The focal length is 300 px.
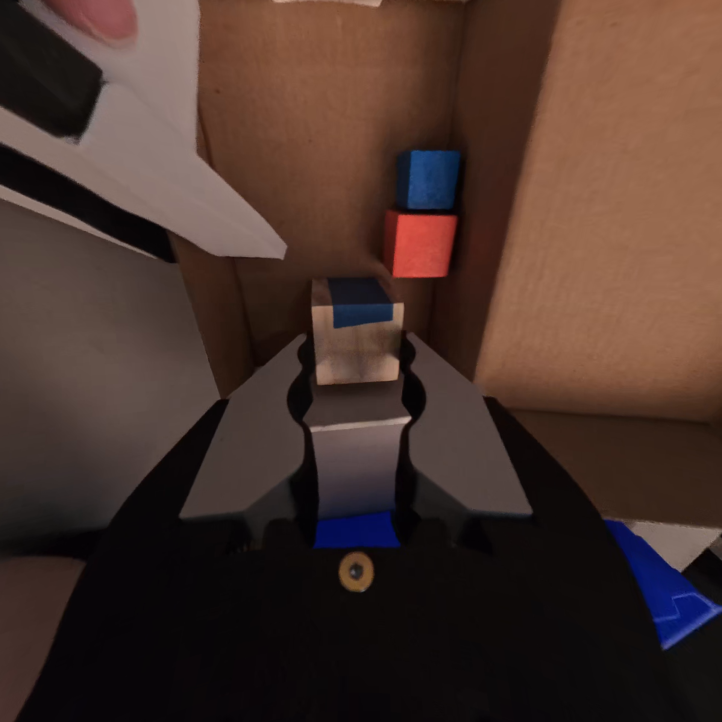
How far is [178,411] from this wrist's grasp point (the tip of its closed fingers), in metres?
0.122

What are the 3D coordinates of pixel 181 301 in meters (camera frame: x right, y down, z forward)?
(-0.089, -0.030, 0.151)

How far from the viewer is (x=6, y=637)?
0.189 metres

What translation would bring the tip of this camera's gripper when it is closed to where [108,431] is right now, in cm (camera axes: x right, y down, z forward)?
(-15.2, 5.6, 3.1)

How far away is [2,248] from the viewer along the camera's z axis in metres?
0.129

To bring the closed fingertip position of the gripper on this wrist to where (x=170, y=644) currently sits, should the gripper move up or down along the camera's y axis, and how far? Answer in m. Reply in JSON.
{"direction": "down", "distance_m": 0.053}

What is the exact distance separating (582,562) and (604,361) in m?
0.094

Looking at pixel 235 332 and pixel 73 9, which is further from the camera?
pixel 235 332

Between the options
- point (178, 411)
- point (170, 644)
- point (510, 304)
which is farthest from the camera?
point (178, 411)

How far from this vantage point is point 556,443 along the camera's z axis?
0.408 feet

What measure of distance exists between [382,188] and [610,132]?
0.081 meters

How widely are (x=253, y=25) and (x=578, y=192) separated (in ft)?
0.408

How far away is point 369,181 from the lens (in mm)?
136

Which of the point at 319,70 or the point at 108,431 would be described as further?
the point at 108,431

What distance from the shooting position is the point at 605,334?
0.377 ft

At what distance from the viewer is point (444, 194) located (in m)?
0.122

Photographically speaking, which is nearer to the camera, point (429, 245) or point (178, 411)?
point (429, 245)

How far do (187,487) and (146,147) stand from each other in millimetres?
73

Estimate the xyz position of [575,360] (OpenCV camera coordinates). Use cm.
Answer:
(8.6, 0.0, 12.2)

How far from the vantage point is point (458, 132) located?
0.123 metres

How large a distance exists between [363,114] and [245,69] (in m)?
0.046

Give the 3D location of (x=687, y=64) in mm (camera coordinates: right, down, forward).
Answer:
(84, -76, 78)

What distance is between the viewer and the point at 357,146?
0.128 metres

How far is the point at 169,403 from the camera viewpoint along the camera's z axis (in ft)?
0.593

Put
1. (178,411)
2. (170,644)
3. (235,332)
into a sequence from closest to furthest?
(170,644)
(235,332)
(178,411)

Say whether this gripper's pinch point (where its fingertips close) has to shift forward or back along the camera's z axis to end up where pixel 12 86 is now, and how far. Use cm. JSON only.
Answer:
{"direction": "back", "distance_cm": 10.7}
